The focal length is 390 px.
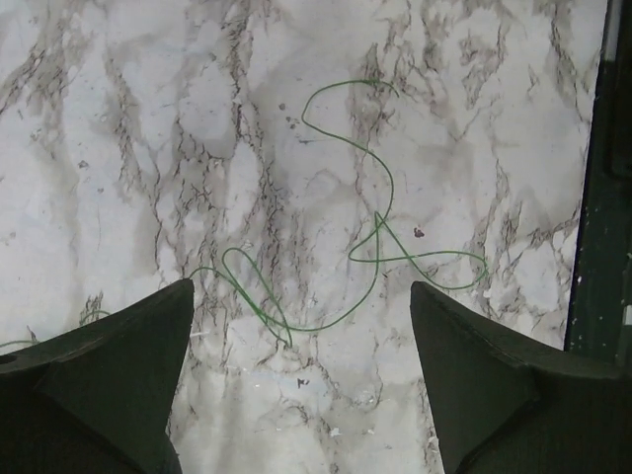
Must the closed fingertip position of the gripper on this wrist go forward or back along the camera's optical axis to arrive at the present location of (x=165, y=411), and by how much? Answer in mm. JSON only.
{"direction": "back", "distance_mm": 29}

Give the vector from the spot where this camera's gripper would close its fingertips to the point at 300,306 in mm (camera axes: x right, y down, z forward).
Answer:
(-8, 33, 160)

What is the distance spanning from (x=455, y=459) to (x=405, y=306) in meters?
0.217

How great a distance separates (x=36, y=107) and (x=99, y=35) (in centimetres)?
7.9

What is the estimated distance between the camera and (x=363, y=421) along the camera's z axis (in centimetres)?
30.3

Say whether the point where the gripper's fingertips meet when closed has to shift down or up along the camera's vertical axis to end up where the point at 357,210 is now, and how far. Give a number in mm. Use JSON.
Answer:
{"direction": "up", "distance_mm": 44}

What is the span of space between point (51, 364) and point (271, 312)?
238 millimetres

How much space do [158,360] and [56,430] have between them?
0.044 metres

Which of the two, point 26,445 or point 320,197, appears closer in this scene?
point 26,445

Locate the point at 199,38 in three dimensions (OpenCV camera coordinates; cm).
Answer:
(-10.2, -17.4, 32.7)

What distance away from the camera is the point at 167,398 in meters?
0.122

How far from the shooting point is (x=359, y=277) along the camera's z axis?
1.034 ft

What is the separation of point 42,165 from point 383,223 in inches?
10.93

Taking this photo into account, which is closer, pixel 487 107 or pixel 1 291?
pixel 1 291

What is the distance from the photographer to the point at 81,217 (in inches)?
11.91

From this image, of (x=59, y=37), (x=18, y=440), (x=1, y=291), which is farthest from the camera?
(x=59, y=37)

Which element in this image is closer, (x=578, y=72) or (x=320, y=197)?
(x=320, y=197)

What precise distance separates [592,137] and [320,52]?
256 millimetres

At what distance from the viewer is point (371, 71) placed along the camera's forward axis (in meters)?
0.336

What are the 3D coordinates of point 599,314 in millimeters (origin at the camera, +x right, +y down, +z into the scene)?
(241, 62, 329)

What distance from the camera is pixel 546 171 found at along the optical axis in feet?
1.112

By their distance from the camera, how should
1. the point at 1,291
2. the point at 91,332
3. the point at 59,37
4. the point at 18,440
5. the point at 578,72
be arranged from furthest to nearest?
the point at 578,72 → the point at 59,37 → the point at 1,291 → the point at 91,332 → the point at 18,440

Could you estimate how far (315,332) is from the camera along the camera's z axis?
1.008 ft

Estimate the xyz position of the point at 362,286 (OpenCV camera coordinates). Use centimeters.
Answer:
(3.5, 3.7, 31.5)

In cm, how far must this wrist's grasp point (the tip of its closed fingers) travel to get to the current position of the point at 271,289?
16.3

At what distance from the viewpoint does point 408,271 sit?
1.047 feet

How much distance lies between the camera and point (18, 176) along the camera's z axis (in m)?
0.302
